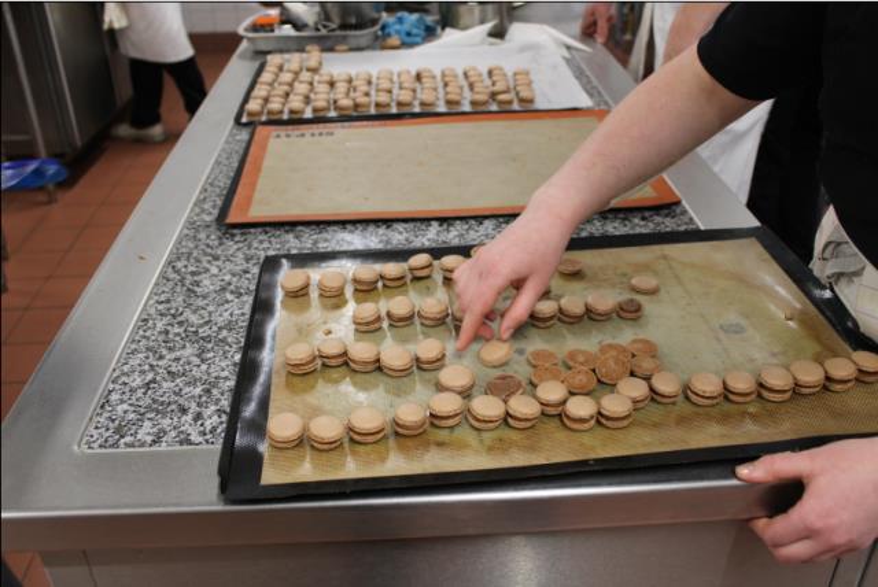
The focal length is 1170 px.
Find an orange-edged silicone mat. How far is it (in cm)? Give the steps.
Pixel: (410, 168)
Opposite edges: (233, 184), (661, 180)
Span in the image = √((661 - 233)² + (184 - 180)²) = 428 px
Actual span ≈ 65.3 cm
Distance = focal length × actual span / span in the image = 1170 × 65.3 / 428 = 178.5 cm
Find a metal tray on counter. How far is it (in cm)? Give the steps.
Pixel: (309, 39)
Opposite edges: (238, 33), (377, 37)
Span in the image = √((377 - 238)² + (37 - 33)²) = 139 px
Actual span ≈ 27.7 cm
Distance = focal length × actual span / span in the image = 1170 × 27.7 / 139 = 233.2 cm
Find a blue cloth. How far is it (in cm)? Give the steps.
Pixel: (408, 28)
Opposite edges: (382, 26), (436, 29)
Span in the image = √((436 - 382)² + (29 - 26)²) = 54 px
Actual span ≈ 11.2 cm
Distance = focal length × actual span / span in the image = 1170 × 11.2 / 54 = 242.7 cm
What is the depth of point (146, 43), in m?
3.338
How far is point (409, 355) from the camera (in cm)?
138.4
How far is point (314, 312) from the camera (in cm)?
145.8
